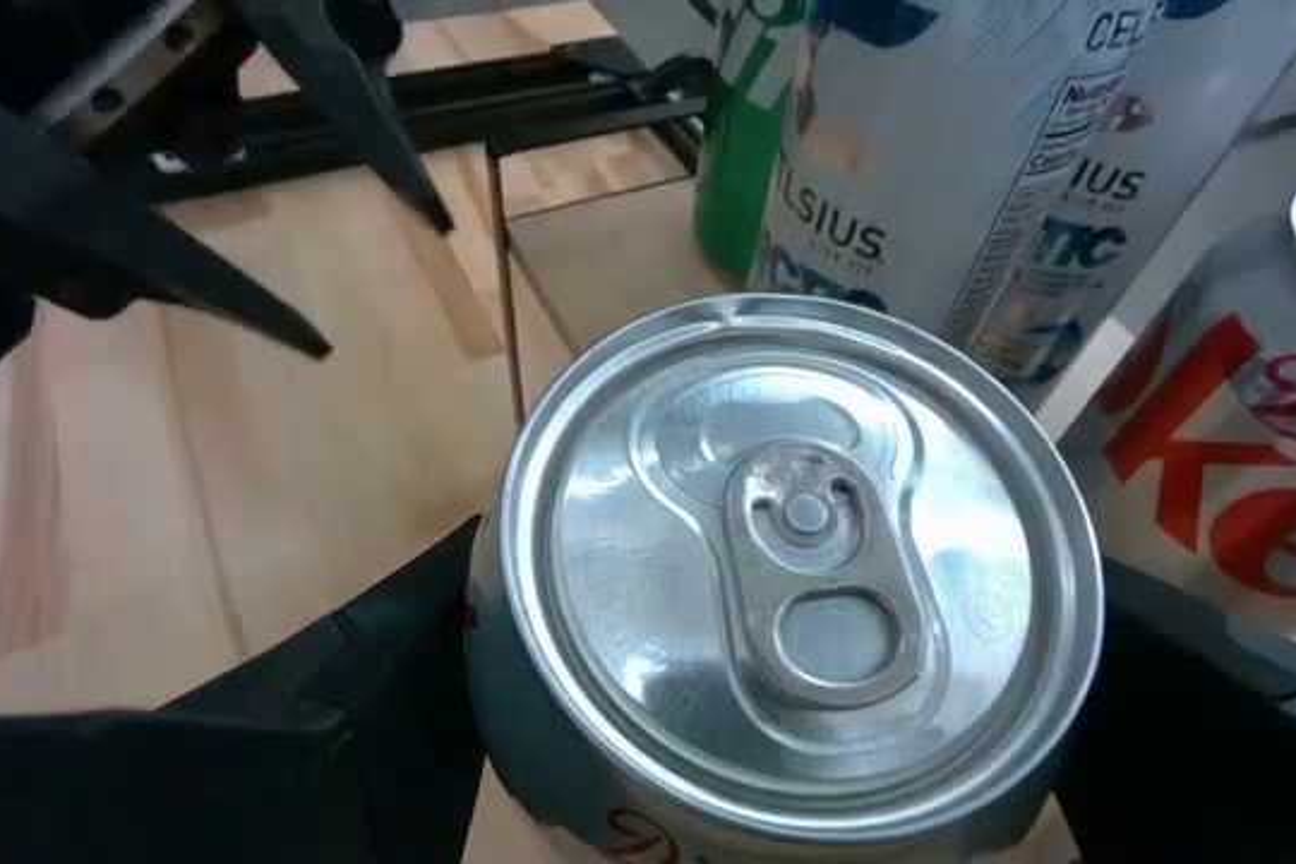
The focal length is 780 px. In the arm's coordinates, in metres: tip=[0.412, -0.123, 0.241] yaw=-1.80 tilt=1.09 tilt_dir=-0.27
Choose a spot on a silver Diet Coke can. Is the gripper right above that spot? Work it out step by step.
Silver Diet Coke can: pixel (781, 565)
Going straight down, the gripper lands at: (773, 557)
Error right in the picture ≈ -0.007 m
Error up in the picture ≈ -0.024 m
Picture right, in the arm's axes = (cos(yaw), sin(yaw)) = (cos(-1.80), sin(-1.80)) = (-0.227, -0.974)
Picture up, in the arm's axes = (-sin(yaw), cos(yaw)) = (0.974, -0.227)
Move = error right × picture right + error up × picture up = -0.007 × (-0.227, -0.974) + (-0.024) × (0.974, -0.227) = (-0.022, 0.012) m
Target = tip + move = (0.412, -0.123) + (-0.022, 0.012) = (0.390, -0.111) m
Distance to move = √((-0.022)² + 0.012²) = 0.025 m
Lined up (within 0.02 m)? 0.025 ≥ 0.02, so no
